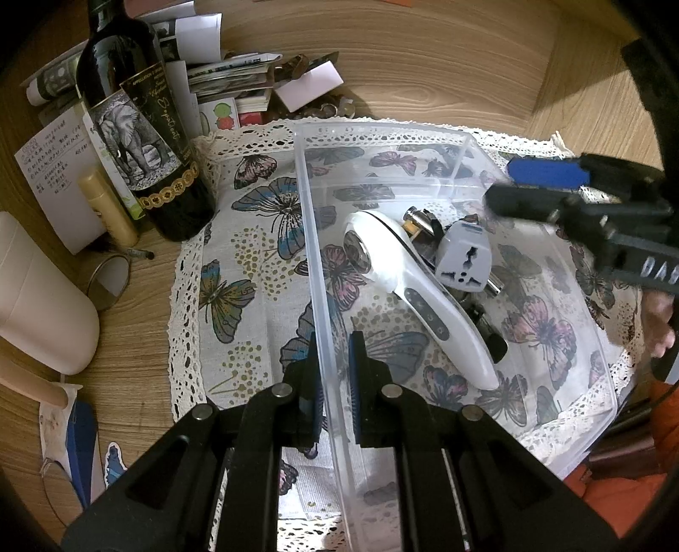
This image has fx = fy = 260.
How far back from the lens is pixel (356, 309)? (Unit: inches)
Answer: 7.1
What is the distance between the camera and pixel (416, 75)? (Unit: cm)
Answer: 29.9
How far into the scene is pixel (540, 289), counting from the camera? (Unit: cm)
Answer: 19.5
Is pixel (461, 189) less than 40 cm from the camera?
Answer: Yes
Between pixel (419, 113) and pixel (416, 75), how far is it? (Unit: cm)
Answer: 7.0
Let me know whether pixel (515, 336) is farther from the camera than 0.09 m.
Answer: Yes
